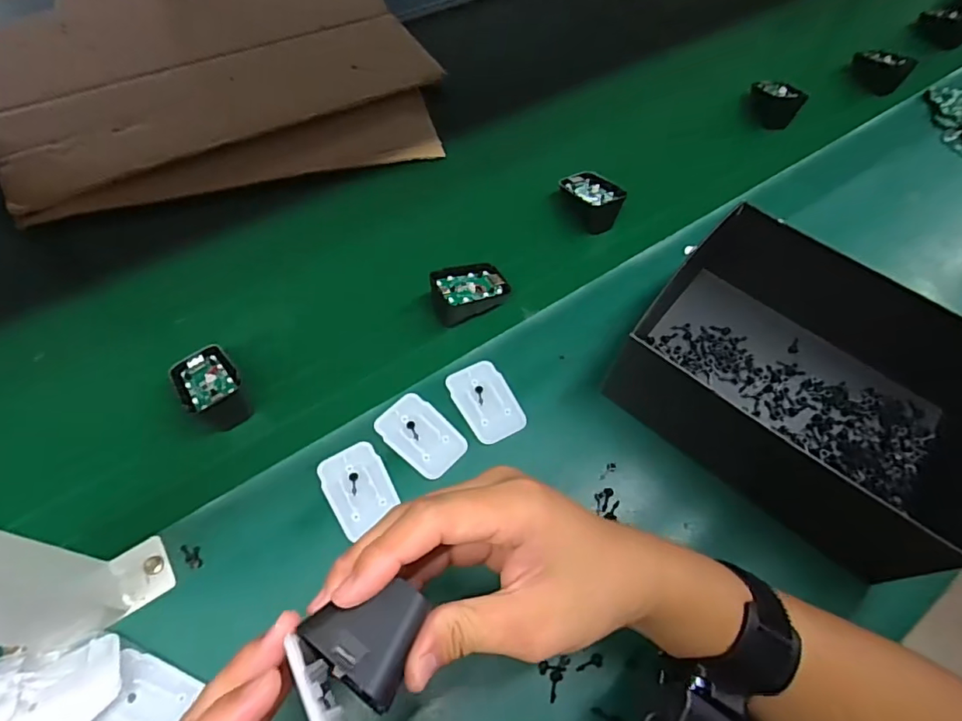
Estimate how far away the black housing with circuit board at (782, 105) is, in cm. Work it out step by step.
Opposite edges: (749, 97), (808, 97)
True span ~ 7.4 cm
Span in the image = 808 - 749 = 59 px
Focal length ~ 520 px
Depth = focal length * true span / span in the image = 520 * 7.4 / 59 = 65.2 cm
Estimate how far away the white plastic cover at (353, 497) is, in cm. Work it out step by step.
Opposite edges: (339, 452), (376, 523)
True span ~ 5.9 cm
Span in the image = sqrt((376 - 339)**2 + (523 - 452)**2) = 80 px
Depth = focal length * true span / span in the image = 520 * 5.9 / 80 = 38.4 cm
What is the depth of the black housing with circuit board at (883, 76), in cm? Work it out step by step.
Opposite edges: (850, 65), (916, 65)
True span ~ 9.1 cm
Span in the image = 916 - 850 = 66 px
Depth = focal length * true span / span in the image = 520 * 9.1 / 66 = 71.7 cm
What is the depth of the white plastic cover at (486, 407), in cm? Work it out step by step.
Opposite edges: (464, 368), (506, 438)
True span ~ 6.6 cm
Span in the image = sqrt((506 - 464)**2 + (438 - 368)**2) = 82 px
Depth = focal length * true span / span in the image = 520 * 6.6 / 82 = 41.9 cm
